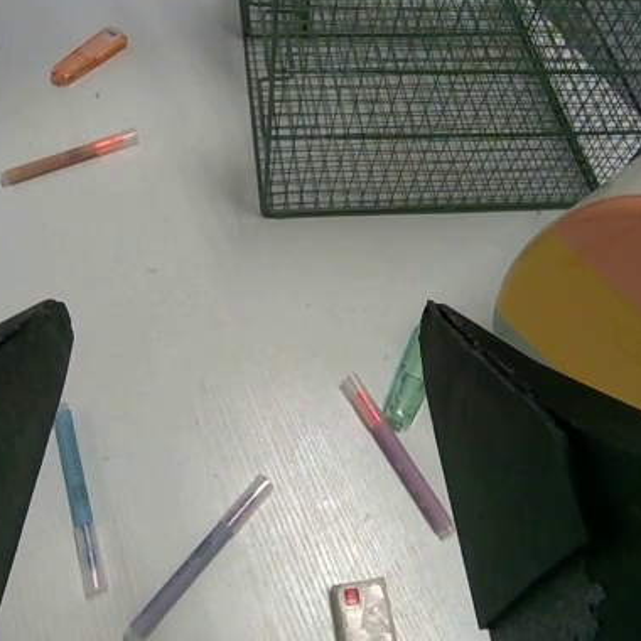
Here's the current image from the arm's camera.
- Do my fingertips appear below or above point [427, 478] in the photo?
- above
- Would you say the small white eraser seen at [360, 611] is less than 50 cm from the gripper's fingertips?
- yes
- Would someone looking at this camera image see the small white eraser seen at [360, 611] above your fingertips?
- no
